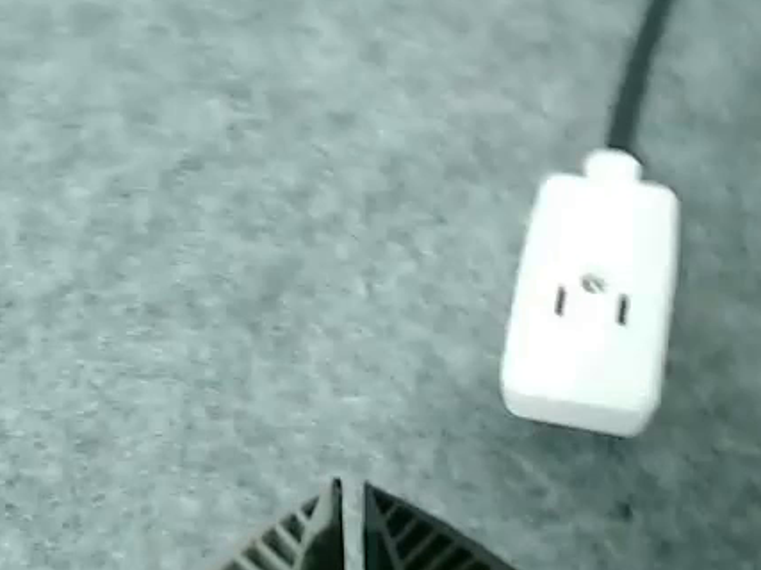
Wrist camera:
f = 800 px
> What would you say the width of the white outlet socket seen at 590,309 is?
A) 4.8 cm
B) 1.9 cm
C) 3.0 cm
C) 3.0 cm
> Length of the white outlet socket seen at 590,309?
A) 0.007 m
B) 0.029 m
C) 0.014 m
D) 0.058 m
D) 0.058 m
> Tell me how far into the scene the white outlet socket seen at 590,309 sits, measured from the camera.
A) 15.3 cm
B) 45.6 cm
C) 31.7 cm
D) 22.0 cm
A) 15.3 cm
